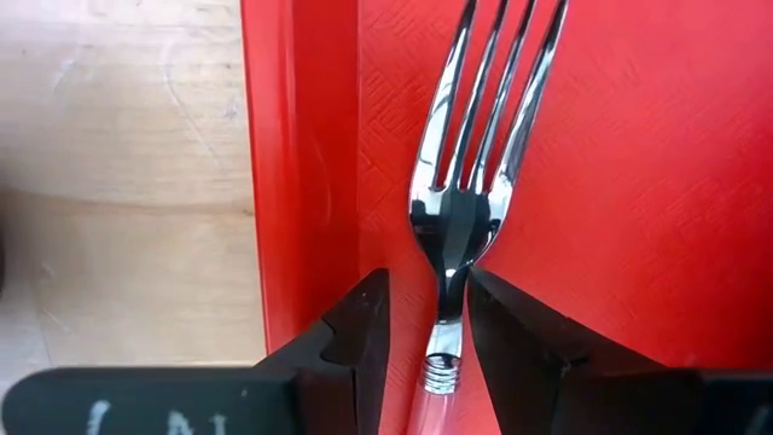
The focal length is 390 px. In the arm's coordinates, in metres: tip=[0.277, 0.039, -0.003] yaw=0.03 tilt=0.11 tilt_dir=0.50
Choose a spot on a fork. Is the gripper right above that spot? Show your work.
Fork: at (464, 222)
Going straight down, the gripper lands at: (422, 282)
Error right in the picture ≈ 0.011 m
Error up in the picture ≈ 0.020 m
Picture right, in the arm's axes = (cos(yaw), sin(yaw)) = (cos(0.03), sin(0.03)) = (1.000, 0.030)
Picture up, in the arm's axes = (-sin(yaw), cos(yaw)) = (-0.030, 1.000)
Move = error right × picture right + error up × picture up = 0.011 × (1.000, 0.030) + 0.020 × (-0.030, 1.000) = (0.010, 0.020) m
Target = tip + move = (0.277, 0.039) + (0.010, 0.020) = (0.287, 0.059) m
Length of the move = √(0.010² + 0.020²) = 0.022 m
Lined up (within 0.02 m)? 0.022 ≥ 0.02, so no
